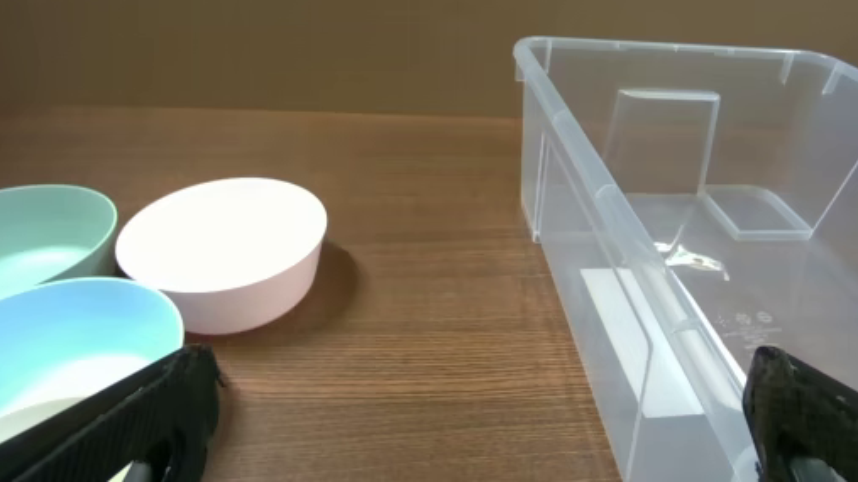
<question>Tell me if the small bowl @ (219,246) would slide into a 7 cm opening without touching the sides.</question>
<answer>no</answer>
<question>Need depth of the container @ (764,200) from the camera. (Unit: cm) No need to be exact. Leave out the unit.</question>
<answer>50</answer>
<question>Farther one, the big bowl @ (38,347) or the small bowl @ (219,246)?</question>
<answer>small bowl</answer>
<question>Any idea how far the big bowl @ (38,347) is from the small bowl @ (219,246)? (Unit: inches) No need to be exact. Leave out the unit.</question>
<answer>5</answer>
